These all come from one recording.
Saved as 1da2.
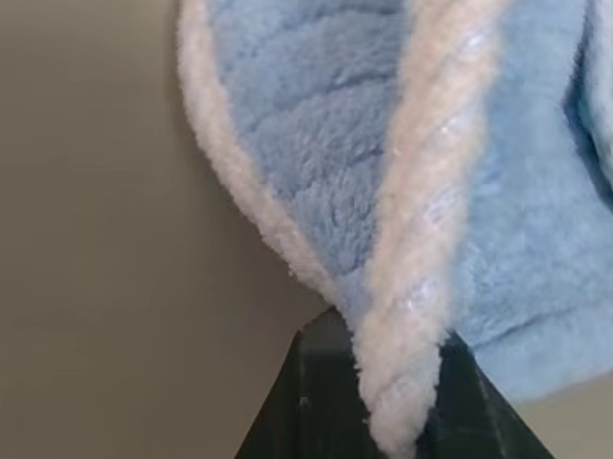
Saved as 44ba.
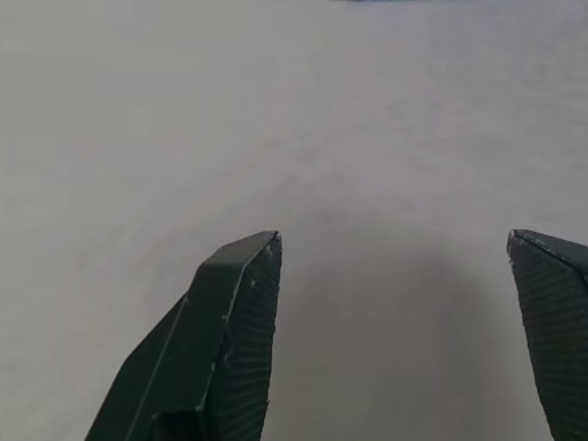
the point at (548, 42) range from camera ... 19.6 centimeters
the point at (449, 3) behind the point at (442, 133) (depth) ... 4.3 centimeters
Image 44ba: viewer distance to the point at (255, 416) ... 7.8 centimeters
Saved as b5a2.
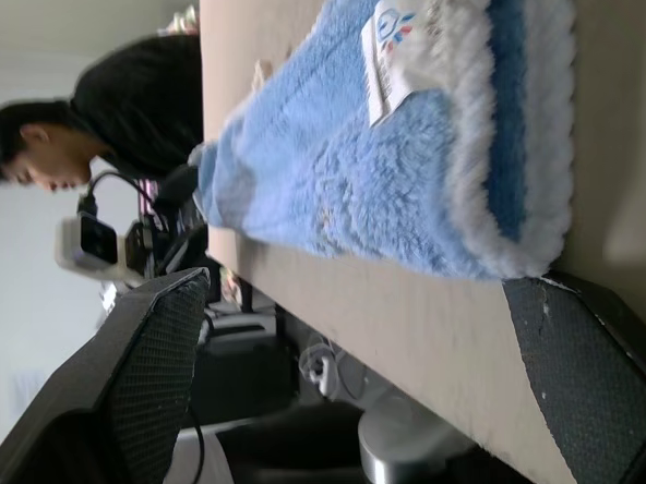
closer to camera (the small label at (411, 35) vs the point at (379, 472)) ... the small label at (411, 35)
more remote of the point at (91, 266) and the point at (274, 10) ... the point at (91, 266)
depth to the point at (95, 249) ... 35.2 centimeters
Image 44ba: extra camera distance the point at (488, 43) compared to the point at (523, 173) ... 4.3 centimeters
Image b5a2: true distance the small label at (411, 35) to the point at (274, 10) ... 24.5 centimeters
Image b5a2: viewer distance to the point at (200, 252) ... 39.8 centimeters
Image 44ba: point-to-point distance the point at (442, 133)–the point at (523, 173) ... 3.0 centimeters
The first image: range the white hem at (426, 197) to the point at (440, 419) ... 2.1 centimeters
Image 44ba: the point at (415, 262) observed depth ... 14.1 centimeters
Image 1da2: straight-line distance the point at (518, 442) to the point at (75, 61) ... 8.0 centimeters
